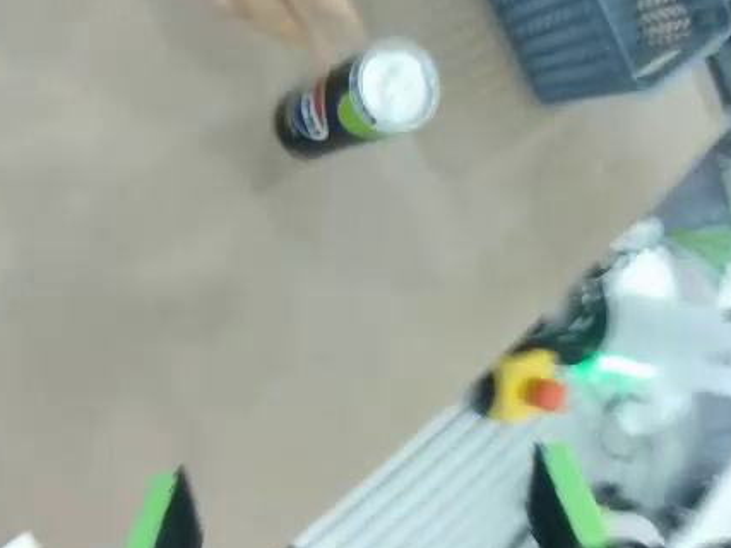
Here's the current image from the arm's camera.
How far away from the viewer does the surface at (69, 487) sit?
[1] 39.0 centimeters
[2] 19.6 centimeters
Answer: 1
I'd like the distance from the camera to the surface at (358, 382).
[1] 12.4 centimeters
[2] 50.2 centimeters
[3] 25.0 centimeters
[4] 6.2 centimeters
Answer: 2
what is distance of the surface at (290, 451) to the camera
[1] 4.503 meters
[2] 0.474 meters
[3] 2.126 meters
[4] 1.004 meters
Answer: 2
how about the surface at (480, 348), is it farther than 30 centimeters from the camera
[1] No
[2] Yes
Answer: 2
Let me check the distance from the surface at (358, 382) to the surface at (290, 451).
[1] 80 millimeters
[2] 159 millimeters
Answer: 1
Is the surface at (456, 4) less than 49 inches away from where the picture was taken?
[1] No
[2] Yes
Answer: 2
